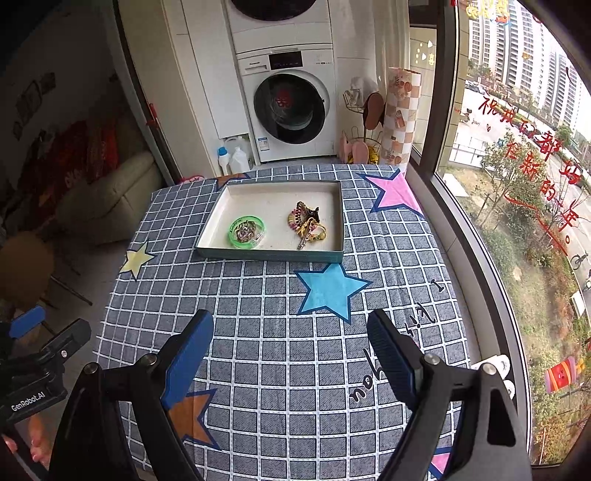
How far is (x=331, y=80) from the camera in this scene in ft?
3.633

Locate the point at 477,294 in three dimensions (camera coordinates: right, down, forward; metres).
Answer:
(0.846, 0.188, 0.750)

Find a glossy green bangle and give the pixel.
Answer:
[246, 231]

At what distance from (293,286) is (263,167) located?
145.7 centimetres

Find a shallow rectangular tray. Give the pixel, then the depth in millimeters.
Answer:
(271, 255), 414 millimeters

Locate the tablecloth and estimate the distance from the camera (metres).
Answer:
(288, 370), 0.308 metres

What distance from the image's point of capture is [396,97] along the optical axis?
0.802 metres

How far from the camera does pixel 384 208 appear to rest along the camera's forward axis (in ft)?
1.575

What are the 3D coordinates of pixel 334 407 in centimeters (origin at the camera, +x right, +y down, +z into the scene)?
(6.4, 22.0, 26.4)

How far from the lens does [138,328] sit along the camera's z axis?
37.0cm

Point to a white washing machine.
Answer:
[291, 107]

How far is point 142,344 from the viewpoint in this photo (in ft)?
1.142

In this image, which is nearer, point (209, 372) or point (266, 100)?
point (209, 372)

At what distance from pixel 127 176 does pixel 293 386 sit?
1.344 metres

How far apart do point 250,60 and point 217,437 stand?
5.330 ft

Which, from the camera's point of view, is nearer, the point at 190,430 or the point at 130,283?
the point at 190,430

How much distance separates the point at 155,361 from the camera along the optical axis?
7.1 cm

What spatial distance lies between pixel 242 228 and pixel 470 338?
1.060 m

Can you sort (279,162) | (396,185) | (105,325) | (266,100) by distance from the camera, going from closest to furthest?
1. (105,325)
2. (396,185)
3. (266,100)
4. (279,162)

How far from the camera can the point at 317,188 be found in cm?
52.8

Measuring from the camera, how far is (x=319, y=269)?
408 mm

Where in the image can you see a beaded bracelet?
(292,221)
